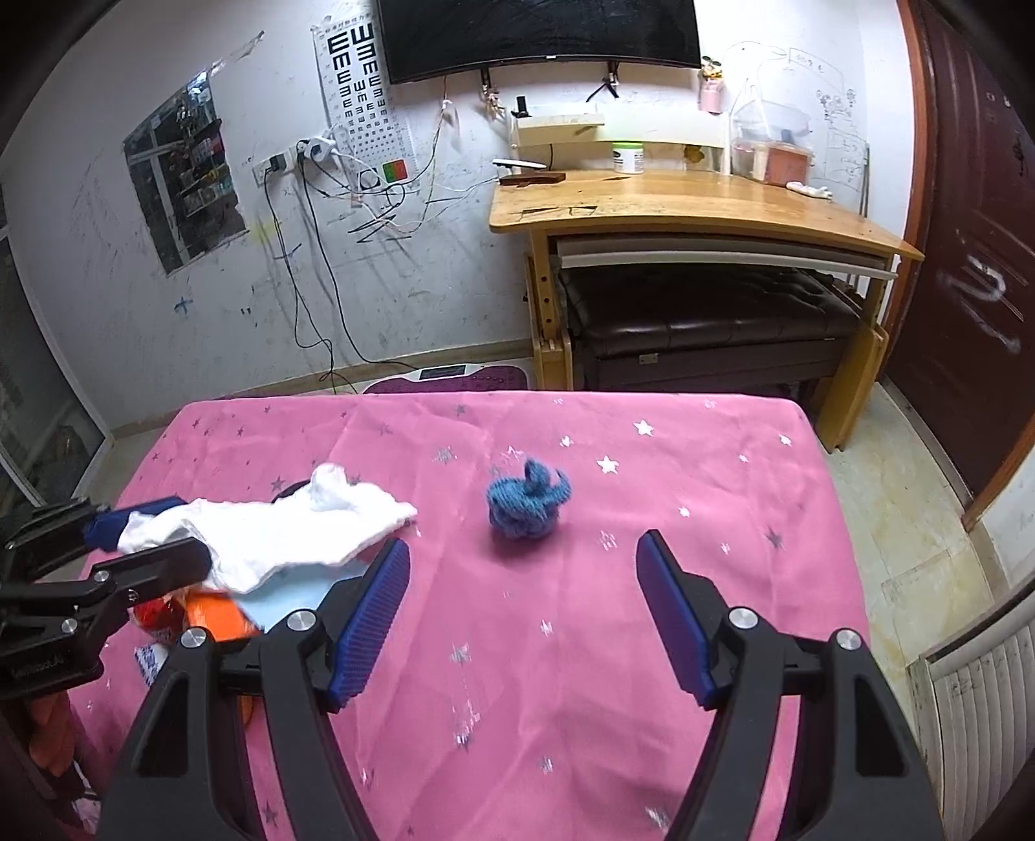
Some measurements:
Operator: To reach the orange box at (217, 615), does the blue crumpled wad need to go left or right, judging by the image?
Robot: left
Operator: The orange box at (217, 615) is fixed in place. Closer to the camera or farther from it: which way does the blue crumpled wad have to go to reach it?
Robot: closer
Operator: Is the width of the blue crumpled wad too great for fingers that open to 0.076 m? (yes/no)
Robot: no
